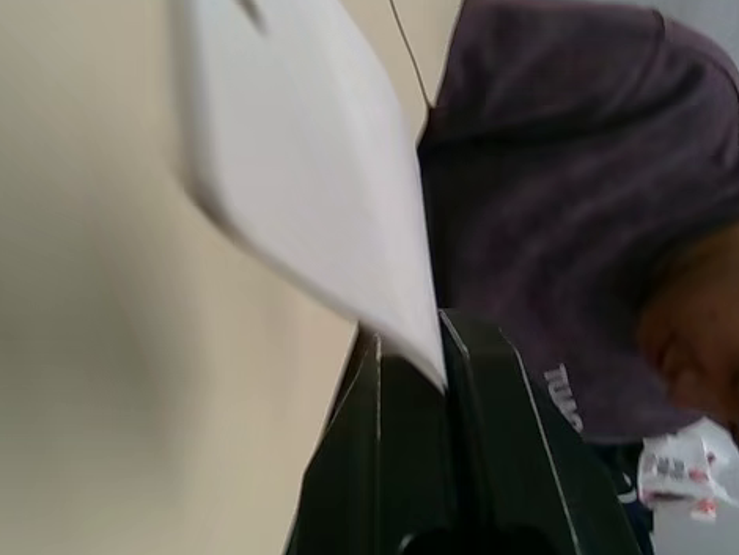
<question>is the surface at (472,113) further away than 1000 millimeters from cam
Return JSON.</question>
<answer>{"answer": false}</answer>
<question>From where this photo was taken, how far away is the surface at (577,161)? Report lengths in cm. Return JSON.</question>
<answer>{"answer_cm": 53.5}</answer>
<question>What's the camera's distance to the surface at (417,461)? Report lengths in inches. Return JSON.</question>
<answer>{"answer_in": 2.4}</answer>
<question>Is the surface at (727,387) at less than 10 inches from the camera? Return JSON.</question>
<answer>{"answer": false}</answer>
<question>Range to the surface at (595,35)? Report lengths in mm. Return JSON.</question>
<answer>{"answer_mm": 517}</answer>
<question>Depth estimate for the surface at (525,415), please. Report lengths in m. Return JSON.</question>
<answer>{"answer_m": 0.064}</answer>
